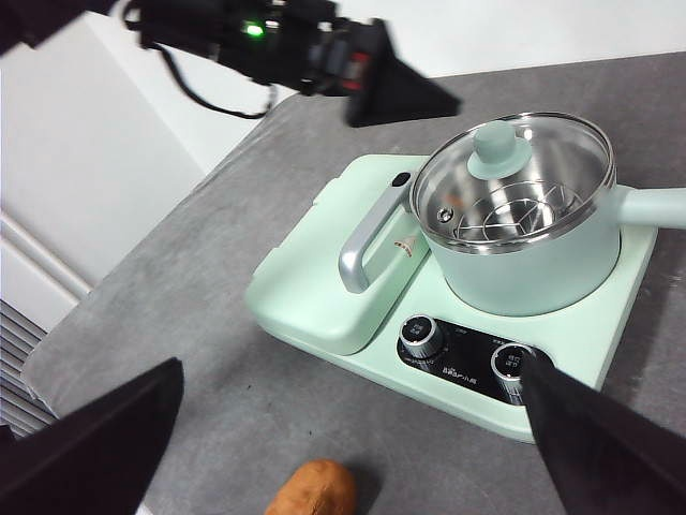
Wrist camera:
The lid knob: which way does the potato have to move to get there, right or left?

Right.

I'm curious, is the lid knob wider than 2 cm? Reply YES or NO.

YES.

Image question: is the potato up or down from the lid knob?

Down.

